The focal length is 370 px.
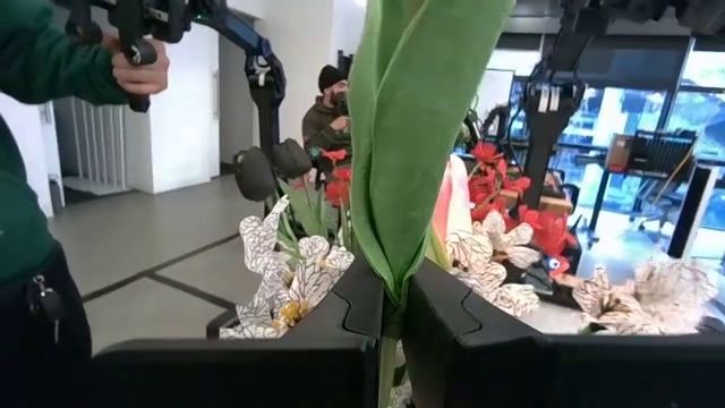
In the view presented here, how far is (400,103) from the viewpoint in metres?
0.080

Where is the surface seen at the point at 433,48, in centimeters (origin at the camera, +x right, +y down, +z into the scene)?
(1.5, -3.2, 7.8)

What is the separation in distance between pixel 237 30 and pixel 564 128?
0.666m

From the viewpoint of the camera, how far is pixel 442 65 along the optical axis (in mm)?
78

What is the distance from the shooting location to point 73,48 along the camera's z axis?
22.54 inches

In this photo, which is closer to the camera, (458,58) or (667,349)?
(667,349)

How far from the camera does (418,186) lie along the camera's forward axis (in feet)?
0.272

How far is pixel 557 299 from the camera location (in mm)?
805

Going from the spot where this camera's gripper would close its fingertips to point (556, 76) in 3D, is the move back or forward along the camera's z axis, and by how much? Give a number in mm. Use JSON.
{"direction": "forward", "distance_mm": 510}

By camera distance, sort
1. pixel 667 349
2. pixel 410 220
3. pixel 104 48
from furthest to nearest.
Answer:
pixel 104 48 → pixel 410 220 → pixel 667 349

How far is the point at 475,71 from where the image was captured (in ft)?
0.259

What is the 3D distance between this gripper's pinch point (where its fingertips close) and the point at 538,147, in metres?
0.667

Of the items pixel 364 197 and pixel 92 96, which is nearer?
pixel 364 197

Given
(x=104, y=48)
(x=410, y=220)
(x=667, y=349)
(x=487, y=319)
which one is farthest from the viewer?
(x=104, y=48)

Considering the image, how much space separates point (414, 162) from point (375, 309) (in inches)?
1.31

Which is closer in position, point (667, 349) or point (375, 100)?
point (667, 349)

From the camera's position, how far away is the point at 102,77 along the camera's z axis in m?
0.589

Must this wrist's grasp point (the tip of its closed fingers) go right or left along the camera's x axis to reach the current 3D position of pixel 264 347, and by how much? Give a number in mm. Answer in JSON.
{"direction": "left", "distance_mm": 20}

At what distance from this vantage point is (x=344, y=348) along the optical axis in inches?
1.38

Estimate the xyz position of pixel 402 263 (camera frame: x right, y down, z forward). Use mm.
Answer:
(10, 15, 88)

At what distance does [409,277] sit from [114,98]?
2.312ft

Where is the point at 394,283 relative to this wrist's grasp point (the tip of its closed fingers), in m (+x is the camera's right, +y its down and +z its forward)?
(-0.003, 0.001, -0.022)

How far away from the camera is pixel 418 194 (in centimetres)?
8.3

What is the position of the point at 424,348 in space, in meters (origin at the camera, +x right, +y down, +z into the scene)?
(0.013, 0.030, 0.076)

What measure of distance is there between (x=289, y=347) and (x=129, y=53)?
68.8 cm

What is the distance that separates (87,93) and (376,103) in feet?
2.337
